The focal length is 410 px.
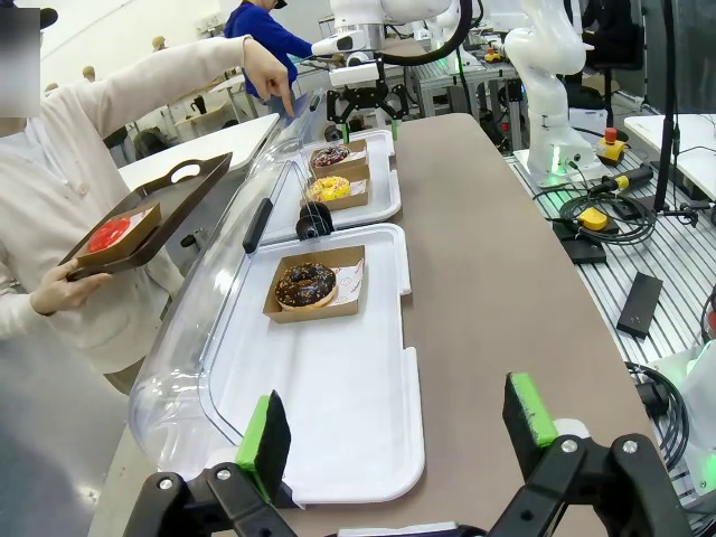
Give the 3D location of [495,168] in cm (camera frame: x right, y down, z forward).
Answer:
(29.0, -22.4, 80.1)

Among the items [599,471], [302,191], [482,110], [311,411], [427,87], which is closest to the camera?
[599,471]

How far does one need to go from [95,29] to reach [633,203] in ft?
17.14

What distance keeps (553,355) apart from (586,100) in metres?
2.29

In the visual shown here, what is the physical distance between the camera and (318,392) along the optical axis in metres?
0.47

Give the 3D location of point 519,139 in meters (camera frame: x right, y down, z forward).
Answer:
(1.091, -0.910, 2.479)

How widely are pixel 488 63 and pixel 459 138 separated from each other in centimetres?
170.6

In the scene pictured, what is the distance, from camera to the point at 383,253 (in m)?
0.64

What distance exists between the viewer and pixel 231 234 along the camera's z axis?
1.438 ft

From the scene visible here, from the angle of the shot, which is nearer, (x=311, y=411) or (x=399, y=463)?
(x=399, y=463)

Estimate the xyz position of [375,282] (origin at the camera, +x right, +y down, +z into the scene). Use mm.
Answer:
(26, 12, 596)

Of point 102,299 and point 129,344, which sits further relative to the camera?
point 129,344

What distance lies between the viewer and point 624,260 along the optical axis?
0.70 meters

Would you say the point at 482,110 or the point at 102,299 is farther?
the point at 482,110

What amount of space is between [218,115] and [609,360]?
4.51 meters

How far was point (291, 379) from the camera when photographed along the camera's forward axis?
1.620 feet

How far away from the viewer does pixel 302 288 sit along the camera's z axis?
23.05 inches

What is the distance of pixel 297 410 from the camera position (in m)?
0.45

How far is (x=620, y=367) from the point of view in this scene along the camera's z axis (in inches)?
15.32

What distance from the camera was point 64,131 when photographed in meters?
0.56

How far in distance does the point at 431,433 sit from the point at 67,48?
5.44 metres

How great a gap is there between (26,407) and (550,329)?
2.80m

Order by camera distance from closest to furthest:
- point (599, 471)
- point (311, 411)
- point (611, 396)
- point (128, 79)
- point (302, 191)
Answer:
1. point (599, 471)
2. point (611, 396)
3. point (311, 411)
4. point (128, 79)
5. point (302, 191)
